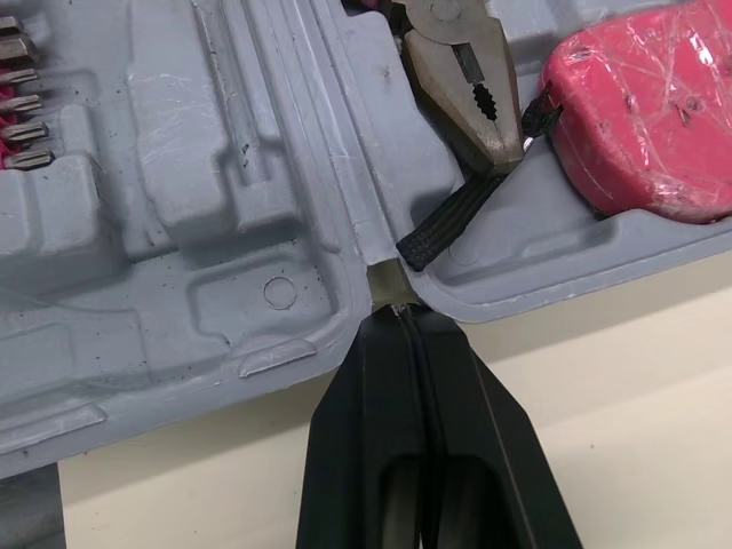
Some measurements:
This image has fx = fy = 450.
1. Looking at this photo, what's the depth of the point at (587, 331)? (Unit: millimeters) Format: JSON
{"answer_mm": 112}
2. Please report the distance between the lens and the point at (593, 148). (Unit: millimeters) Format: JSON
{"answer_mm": 107}
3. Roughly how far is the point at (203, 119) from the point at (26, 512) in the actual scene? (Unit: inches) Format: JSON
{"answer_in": 3.7}
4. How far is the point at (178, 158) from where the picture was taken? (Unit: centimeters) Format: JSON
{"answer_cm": 10.5}
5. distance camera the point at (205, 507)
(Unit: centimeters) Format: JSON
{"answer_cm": 9.7}
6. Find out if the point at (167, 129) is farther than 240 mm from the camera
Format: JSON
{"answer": false}
